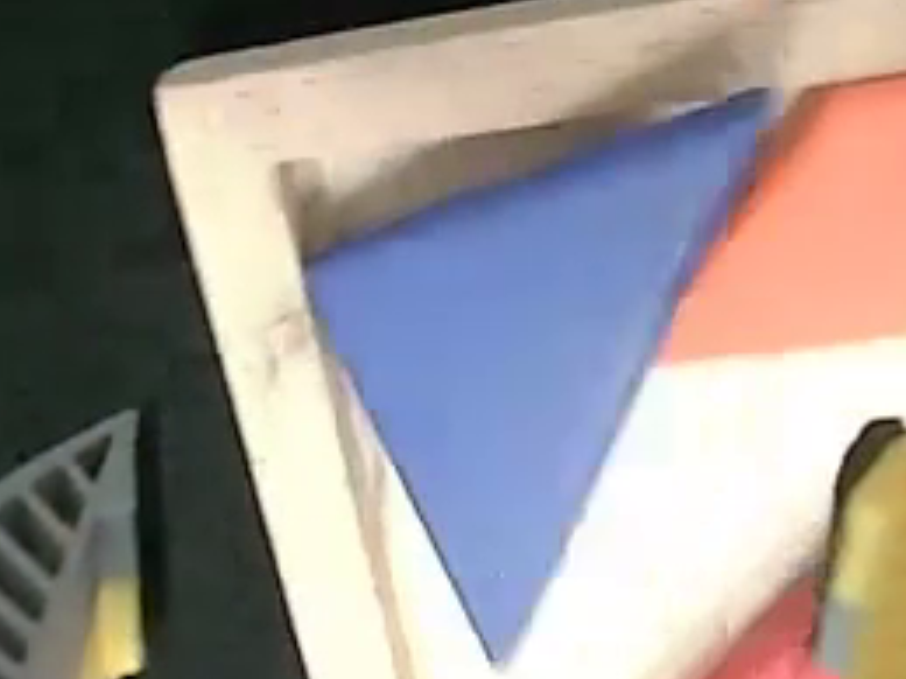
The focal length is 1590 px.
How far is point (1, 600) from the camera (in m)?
0.106
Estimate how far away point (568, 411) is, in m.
0.155
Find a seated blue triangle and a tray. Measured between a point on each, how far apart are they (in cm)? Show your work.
Seated blue triangle: at (508, 327), depth ≈ 15.2 cm
Tray: at (243, 320), depth ≈ 15.9 cm
Gap across the image ≈ 2.5 cm
Depth gap = 15.9 - 15.2 = 0.7 cm
Total distance = √(gap across the image² + depth gap²) = √(2.5² + 0.7²) = 2.6 cm
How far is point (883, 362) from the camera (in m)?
0.151
